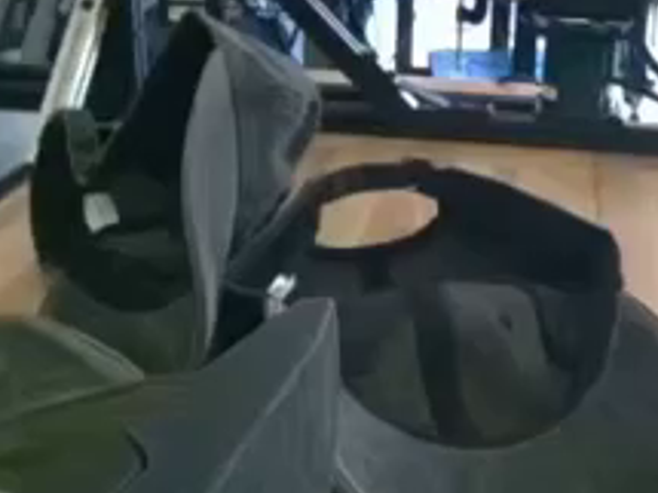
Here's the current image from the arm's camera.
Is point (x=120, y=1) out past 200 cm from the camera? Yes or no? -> no
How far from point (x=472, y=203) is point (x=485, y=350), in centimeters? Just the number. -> 7.3
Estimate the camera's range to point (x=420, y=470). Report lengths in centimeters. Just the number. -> 34.3
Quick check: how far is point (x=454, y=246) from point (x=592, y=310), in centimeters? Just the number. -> 7.7
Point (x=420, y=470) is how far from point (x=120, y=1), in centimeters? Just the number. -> 54.6
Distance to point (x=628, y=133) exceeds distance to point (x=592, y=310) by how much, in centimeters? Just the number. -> 33.9
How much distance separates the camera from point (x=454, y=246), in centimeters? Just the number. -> 44.7
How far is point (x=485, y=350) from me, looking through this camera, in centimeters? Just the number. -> 40.3
